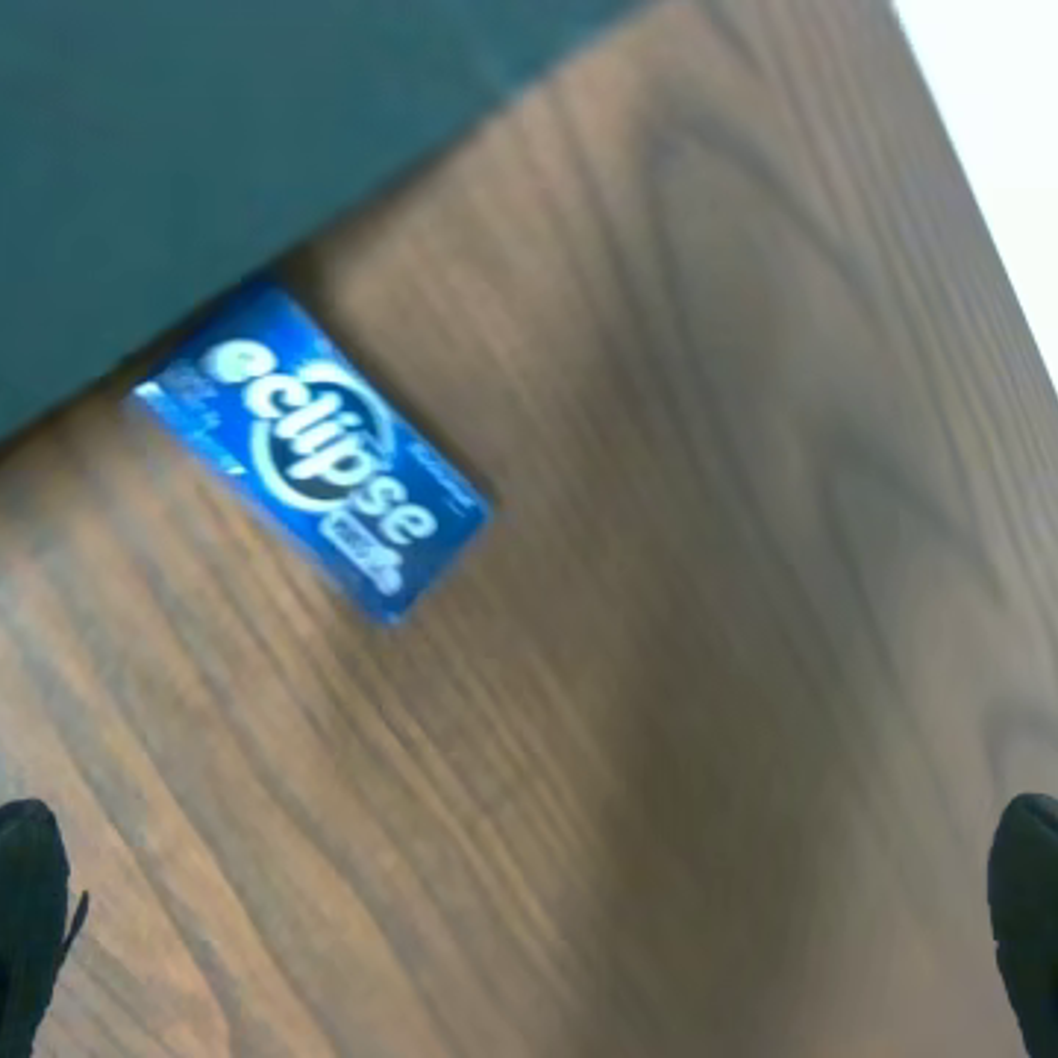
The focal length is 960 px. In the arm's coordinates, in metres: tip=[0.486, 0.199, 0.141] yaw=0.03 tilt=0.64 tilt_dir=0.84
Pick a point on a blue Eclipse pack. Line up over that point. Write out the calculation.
Blue Eclipse pack: at (260, 392)
Going straight down, the gripper lands at: (230, 678)
Offset right in the picture ≈ 0.001 m
Offset up in the picture ≈ 0.065 m
Picture right, in the arm's axes = (cos(yaw), sin(yaw)) = (cos(0.03), sin(0.03)) = (1.000, 0.030)
Picture up, in the arm's axes = (-sin(yaw), cos(yaw)) = (-0.030, 1.000)
Move = offset right · picture right + offset up · picture up = 0.001 · (1.000, 0.030) + 0.065 · (-0.030, 1.000) = (-0.001, 0.065) m
Target = tip + move = (0.486, 0.199) + (-0.001, 0.065) = (0.485, 0.264) m
Length of the move = √((-0.001)² + 0.065²) = 0.065 m
Lined up before the move (within 0.02 m)? 0.065 ≥ 0.02, so no
